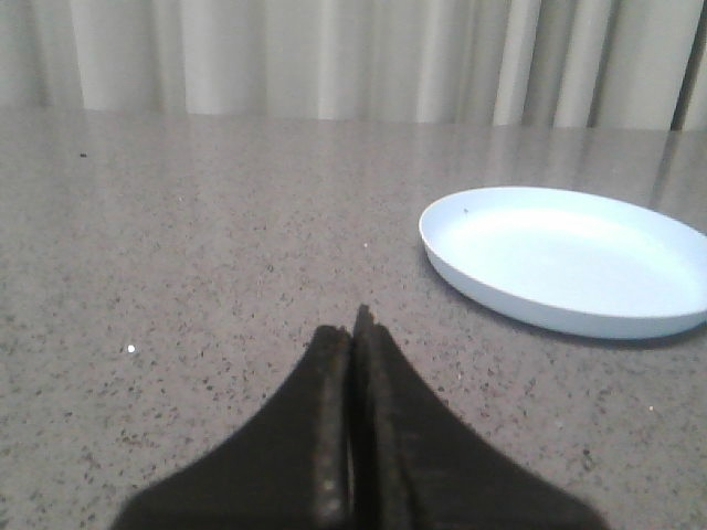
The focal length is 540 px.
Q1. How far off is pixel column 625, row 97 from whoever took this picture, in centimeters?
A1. 74.9 cm.

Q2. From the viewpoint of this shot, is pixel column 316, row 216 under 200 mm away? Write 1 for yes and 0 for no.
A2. 0

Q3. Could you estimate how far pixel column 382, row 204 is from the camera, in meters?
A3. 0.440 m.

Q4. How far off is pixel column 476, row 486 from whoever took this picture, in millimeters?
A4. 64 mm.

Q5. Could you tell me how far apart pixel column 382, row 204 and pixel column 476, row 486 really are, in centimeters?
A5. 38.1 cm.

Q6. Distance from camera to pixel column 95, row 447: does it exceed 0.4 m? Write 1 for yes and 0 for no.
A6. 0

